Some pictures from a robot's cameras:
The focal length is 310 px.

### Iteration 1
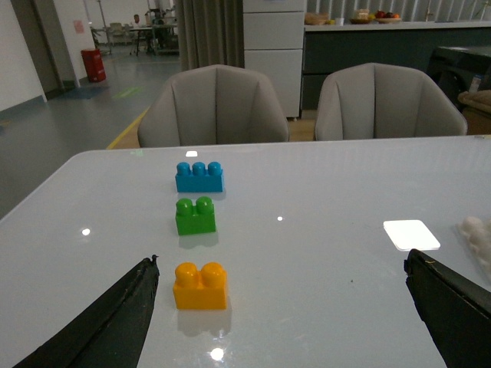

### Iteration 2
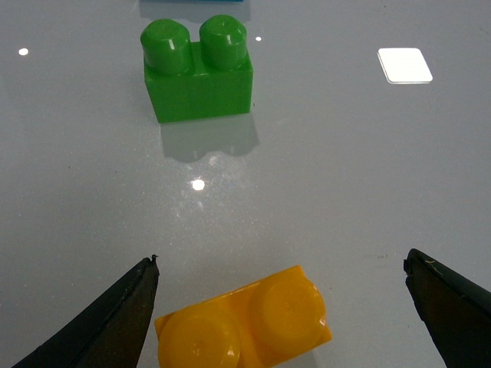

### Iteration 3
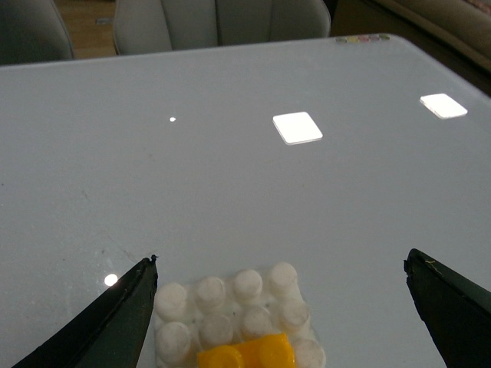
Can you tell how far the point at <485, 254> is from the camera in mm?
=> 328 millimeters.
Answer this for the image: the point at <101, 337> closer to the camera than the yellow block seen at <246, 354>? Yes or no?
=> Yes.
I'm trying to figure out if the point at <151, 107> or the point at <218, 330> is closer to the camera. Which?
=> The point at <218, 330>.
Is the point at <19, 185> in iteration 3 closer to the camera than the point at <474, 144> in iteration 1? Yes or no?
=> Yes.
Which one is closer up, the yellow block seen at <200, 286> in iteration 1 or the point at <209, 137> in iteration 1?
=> The yellow block seen at <200, 286> in iteration 1.
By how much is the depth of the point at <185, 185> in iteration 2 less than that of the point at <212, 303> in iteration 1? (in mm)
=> 192 millimeters.
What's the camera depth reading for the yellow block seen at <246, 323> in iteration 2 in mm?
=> 107 millimeters.
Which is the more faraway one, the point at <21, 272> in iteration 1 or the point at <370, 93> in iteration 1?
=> The point at <370, 93> in iteration 1.
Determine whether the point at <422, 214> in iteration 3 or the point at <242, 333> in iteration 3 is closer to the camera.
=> The point at <242, 333> in iteration 3.
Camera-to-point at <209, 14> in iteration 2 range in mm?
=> 266 millimeters.
